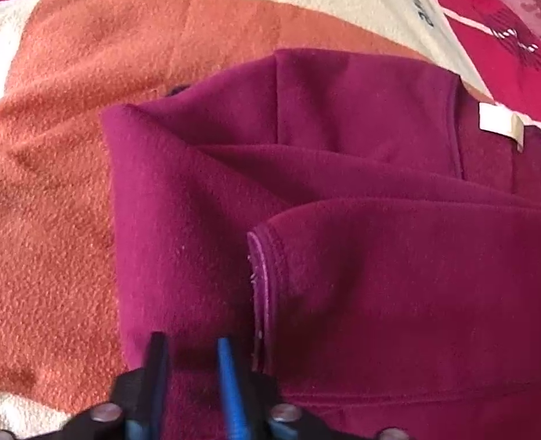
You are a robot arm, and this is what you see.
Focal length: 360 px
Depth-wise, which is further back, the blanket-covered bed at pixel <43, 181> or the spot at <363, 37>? The spot at <363, 37> is farther.
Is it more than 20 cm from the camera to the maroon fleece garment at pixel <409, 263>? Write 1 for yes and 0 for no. 0
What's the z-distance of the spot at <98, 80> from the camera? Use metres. 0.152 m, roughly.
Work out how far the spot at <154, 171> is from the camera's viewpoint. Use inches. 5.0 in or so.
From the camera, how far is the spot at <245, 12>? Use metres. It's 0.181 m away.
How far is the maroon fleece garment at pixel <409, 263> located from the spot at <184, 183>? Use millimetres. It's about 105 mm.
